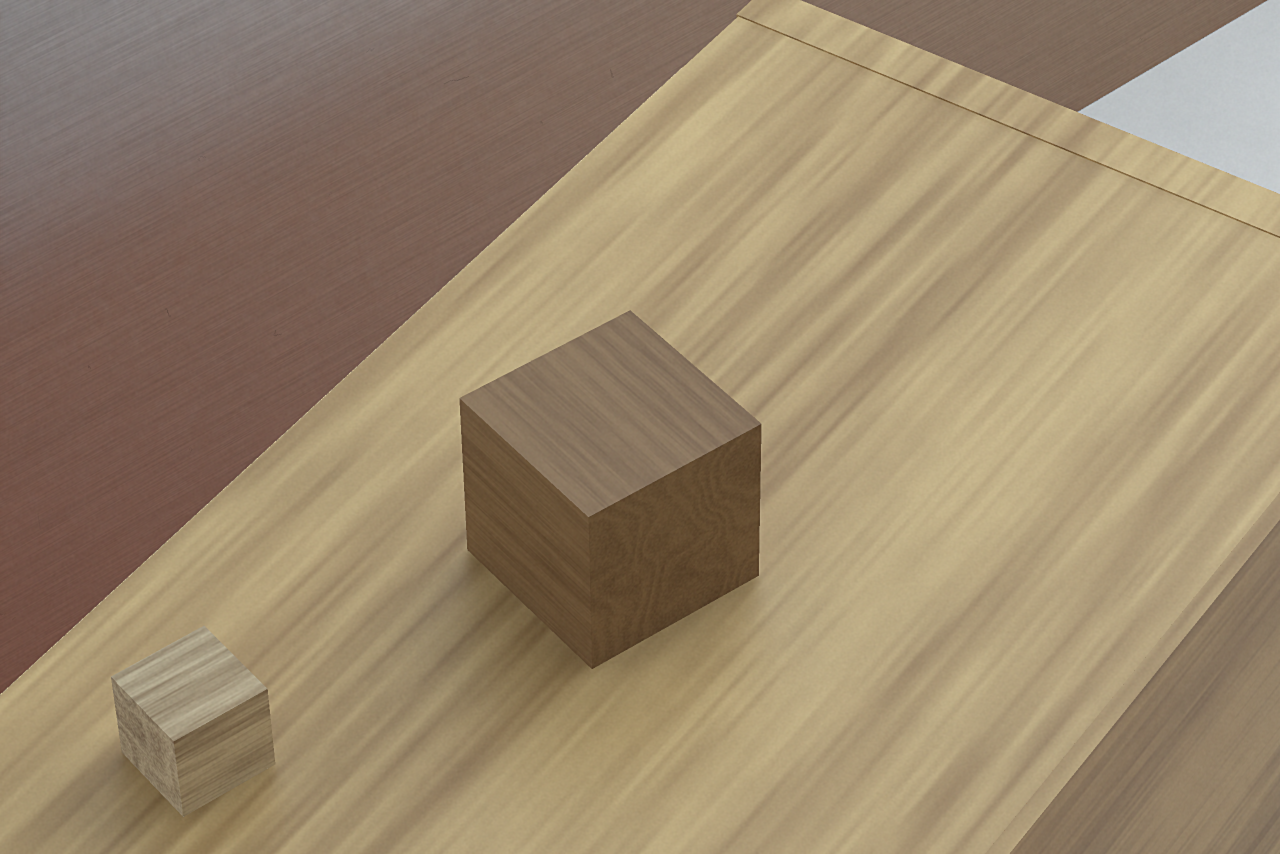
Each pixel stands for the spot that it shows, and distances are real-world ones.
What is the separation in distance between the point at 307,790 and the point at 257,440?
26.05 inches

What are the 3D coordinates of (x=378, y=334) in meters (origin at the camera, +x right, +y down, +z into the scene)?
(-0.096, -0.034, 1.481)

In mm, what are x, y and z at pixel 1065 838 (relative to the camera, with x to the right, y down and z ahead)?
(87, 85, 826)

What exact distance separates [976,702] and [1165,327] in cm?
12.6

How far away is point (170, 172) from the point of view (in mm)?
1359

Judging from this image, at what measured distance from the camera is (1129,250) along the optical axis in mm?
931

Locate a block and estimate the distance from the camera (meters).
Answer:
(193,720), 0.796 meters

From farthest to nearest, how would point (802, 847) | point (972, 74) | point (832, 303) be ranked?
point (972, 74) > point (832, 303) > point (802, 847)

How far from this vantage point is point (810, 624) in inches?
33.26

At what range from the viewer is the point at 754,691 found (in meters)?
0.831

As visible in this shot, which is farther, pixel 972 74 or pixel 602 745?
pixel 972 74

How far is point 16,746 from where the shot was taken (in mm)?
821

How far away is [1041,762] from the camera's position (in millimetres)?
816

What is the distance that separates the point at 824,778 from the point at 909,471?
0.092m

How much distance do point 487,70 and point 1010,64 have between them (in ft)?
1.007

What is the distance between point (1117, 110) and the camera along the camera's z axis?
4.736ft

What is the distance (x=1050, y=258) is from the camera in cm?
92.9

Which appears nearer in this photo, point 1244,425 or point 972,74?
point 1244,425
